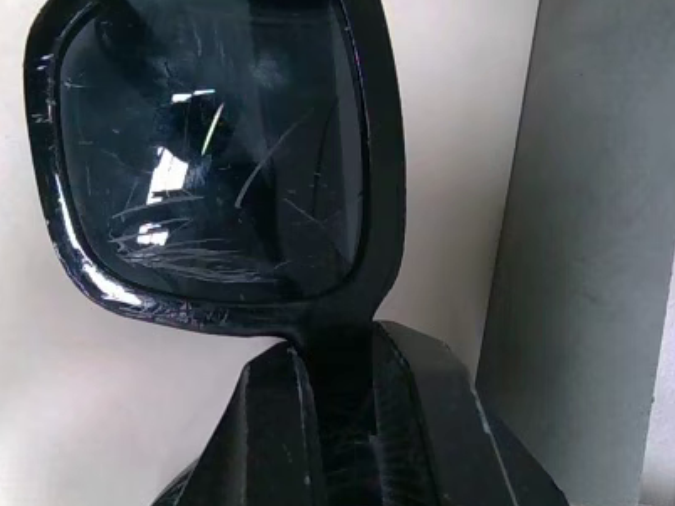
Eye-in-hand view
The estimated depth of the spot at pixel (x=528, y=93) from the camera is 168 mm.
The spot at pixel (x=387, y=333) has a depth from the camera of 89 mm.
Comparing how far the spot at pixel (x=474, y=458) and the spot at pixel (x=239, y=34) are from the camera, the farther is the spot at pixel (x=239, y=34).
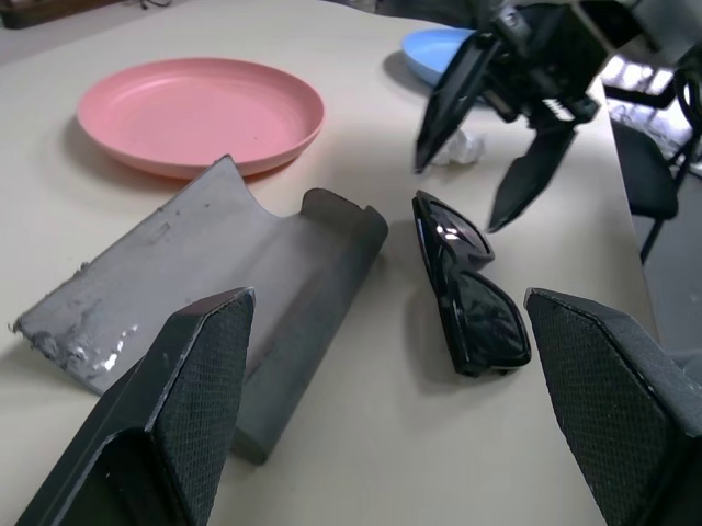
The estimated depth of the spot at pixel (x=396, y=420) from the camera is 195 mm.
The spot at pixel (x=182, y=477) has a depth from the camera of 63 mm.
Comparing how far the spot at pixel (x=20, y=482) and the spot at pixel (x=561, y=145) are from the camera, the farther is the spot at pixel (x=561, y=145).
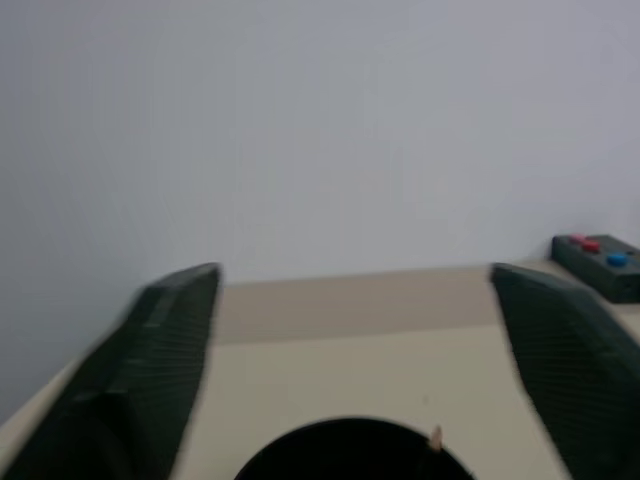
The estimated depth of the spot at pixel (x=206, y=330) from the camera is 90 mm.
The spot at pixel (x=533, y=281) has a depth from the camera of 82 mm.
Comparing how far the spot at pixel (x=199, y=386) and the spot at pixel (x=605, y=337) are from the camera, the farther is the spot at pixel (x=199, y=386).
